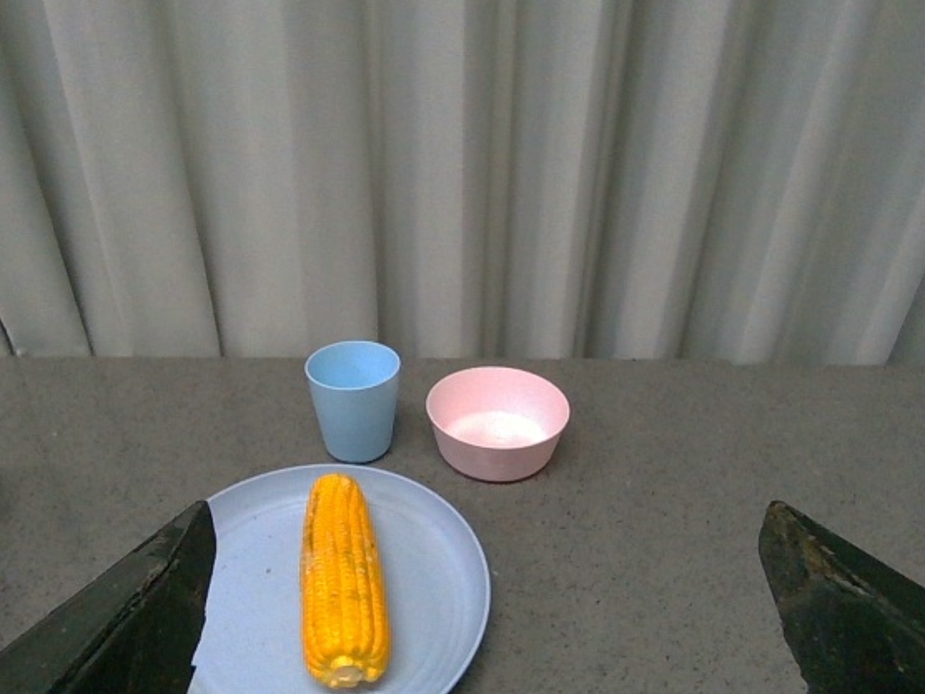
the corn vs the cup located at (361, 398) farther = cup
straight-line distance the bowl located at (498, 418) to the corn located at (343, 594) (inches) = 11
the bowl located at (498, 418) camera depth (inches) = 24
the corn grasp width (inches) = 2
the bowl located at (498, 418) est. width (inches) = 4
